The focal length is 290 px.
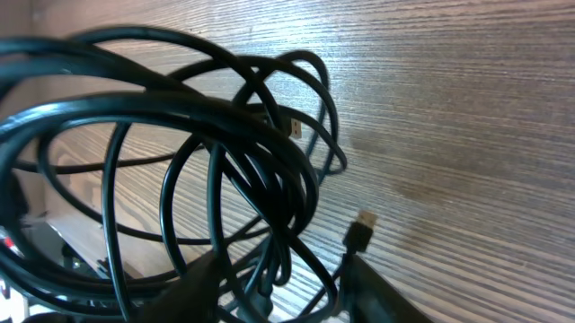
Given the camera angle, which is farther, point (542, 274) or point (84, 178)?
point (84, 178)

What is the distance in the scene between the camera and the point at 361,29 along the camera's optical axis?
204 mm

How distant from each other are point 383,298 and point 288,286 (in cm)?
22.0

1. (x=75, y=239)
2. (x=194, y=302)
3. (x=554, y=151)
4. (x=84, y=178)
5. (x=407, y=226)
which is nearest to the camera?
(x=194, y=302)

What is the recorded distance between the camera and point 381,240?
8.24 inches

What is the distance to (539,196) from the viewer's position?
15.4 centimetres

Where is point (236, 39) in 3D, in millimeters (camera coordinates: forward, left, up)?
(278, 46, 116)

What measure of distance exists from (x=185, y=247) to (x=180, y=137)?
13.7 cm

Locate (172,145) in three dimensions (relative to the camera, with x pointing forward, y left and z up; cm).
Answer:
(36.0, 13.8, 1.8)

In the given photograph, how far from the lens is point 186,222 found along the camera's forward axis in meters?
0.359

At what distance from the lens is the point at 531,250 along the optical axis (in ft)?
0.517

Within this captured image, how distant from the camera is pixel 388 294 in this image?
0.217ft

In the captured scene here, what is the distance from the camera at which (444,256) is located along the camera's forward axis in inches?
7.26

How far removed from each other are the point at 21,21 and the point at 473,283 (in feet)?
3.176

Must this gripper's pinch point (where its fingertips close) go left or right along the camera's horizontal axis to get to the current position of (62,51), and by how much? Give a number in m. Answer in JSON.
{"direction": "left", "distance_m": 0.052}

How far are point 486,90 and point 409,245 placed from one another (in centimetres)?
10.8

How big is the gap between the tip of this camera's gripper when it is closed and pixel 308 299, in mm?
182

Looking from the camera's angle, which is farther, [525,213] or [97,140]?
[97,140]

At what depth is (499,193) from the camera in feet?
0.538

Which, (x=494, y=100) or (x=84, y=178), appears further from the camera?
(x=84, y=178)

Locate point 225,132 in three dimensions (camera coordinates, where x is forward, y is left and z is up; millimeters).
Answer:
(79, 16, 8)

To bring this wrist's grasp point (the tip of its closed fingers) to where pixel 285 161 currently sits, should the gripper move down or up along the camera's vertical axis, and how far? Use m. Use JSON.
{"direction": "up", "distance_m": 0.034}

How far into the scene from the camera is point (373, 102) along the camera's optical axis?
20.3 centimetres

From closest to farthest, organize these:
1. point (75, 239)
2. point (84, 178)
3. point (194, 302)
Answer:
point (194, 302) → point (84, 178) → point (75, 239)

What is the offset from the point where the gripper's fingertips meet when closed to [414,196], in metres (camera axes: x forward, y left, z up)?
(0.098, -0.086, 0.011)

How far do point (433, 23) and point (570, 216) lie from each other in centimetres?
12.8

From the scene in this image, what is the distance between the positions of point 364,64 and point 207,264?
17.5 centimetres
